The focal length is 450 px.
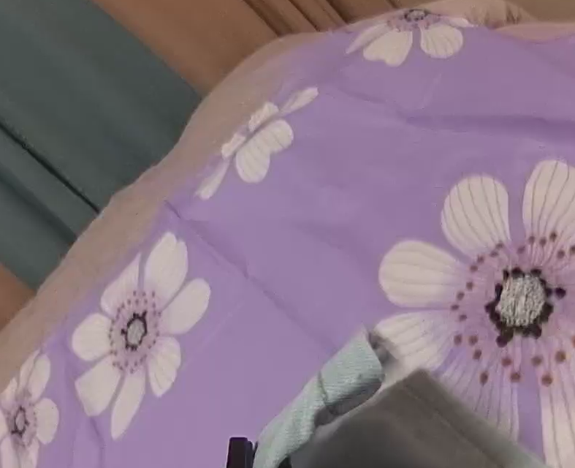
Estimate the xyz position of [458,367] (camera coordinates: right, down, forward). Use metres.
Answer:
(0.090, 0.066, 0.216)

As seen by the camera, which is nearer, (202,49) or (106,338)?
(106,338)

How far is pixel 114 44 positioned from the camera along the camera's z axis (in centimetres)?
116.9

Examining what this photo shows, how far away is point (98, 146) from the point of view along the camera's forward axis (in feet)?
4.053

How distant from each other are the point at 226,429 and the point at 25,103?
1.215m

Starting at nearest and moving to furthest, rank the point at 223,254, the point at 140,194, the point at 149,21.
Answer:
the point at 223,254
the point at 140,194
the point at 149,21

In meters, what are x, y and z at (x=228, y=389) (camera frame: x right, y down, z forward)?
(-0.048, 0.124, 0.347)

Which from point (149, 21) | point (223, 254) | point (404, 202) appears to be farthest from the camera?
point (149, 21)

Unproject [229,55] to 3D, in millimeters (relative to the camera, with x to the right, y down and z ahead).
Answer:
(-157, -529, 1249)

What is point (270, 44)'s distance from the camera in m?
1.060

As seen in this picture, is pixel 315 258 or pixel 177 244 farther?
pixel 177 244

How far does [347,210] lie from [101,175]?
1.057 m

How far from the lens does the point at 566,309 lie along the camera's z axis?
19.3cm

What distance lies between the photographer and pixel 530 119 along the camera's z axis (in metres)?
0.308

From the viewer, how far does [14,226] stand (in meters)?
1.219

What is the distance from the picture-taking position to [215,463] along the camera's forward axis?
11.46 inches

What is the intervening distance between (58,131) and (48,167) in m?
0.117

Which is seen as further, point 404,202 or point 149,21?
point 149,21

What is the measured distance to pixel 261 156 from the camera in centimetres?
52.3

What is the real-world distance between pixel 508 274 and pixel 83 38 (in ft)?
4.224

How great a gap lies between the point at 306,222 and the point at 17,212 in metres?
1.145

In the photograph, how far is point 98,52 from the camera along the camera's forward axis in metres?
1.159

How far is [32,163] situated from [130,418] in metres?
1.040
